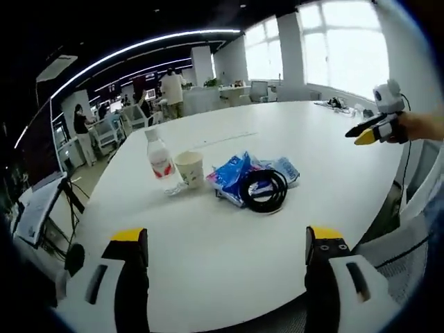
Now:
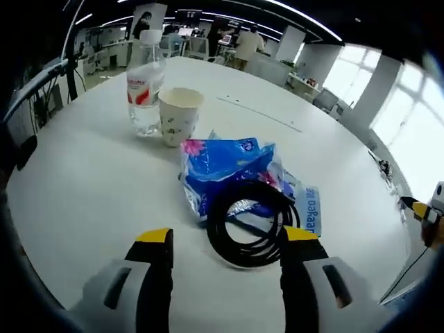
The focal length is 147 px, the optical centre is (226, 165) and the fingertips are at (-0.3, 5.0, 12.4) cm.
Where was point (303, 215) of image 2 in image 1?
[284, 171]
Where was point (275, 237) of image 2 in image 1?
[278, 189]
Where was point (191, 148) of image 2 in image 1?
[212, 178]
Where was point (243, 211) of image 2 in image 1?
[255, 189]
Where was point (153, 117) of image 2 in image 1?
[178, 178]
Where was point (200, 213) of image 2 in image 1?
[238, 200]
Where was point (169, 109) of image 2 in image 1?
[187, 167]
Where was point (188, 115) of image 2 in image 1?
[200, 164]
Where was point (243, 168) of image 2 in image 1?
[240, 172]
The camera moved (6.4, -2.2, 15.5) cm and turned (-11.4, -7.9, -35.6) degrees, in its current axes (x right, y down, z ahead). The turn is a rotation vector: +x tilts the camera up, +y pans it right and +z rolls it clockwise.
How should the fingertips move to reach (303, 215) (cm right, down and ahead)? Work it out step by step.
In image 1: (284, 171)
Lens distortion: too large to triangulate
Depth by eye ≈ 19.0 cm
Right of the camera ≈ 11.6 cm
Down from the camera ≈ 7.5 cm
Offset = (right, down, depth) − fingertips = (11.6, 7.5, 19.0) − (-0.3, 5.0, 12.4) = (11.9, 2.5, 6.6) cm
Between the fingers? no
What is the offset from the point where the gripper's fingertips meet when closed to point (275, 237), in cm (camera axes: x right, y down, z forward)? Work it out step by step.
In image 1: (278, 189)
Lens distortion: too large to triangulate
Depth by eye ≈ 16.0 cm
Right of the camera ≈ 6.1 cm
Down from the camera ≈ 9.0 cm
Offset = (right, down, depth) − fingertips = (6.1, 9.0, 16.0) − (-0.3, 5.0, 12.4) = (6.4, 4.0, 3.6) cm
Between the fingers? no
